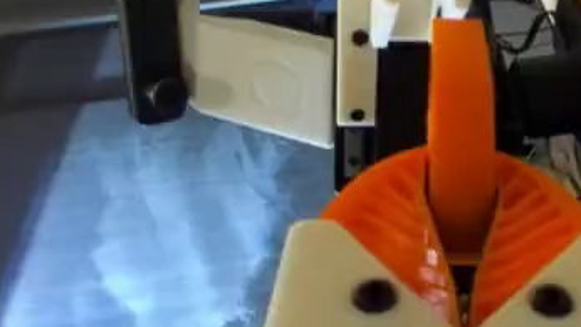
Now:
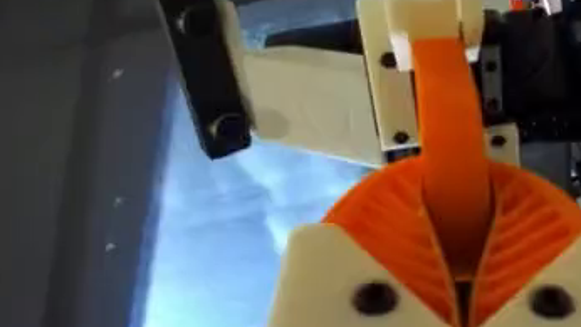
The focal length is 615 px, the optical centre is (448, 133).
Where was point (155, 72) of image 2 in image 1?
[33, 154]
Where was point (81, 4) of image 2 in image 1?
out of view
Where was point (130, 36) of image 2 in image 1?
[12, 113]
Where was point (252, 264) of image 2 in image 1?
out of view
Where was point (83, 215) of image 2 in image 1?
out of view
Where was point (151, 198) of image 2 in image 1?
out of view
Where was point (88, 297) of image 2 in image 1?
out of view
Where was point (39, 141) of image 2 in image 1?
out of view
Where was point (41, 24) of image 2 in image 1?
out of view
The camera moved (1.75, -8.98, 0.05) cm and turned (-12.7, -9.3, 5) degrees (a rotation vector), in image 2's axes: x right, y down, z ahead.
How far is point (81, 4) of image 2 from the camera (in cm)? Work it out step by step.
Match in image 1: out of view, so can't triangulate
Estimated depth ≈ 281.1 cm
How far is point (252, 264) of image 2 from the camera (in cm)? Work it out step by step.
Match in image 1: out of view, so can't triangulate
Estimated depth ≈ 220.5 cm
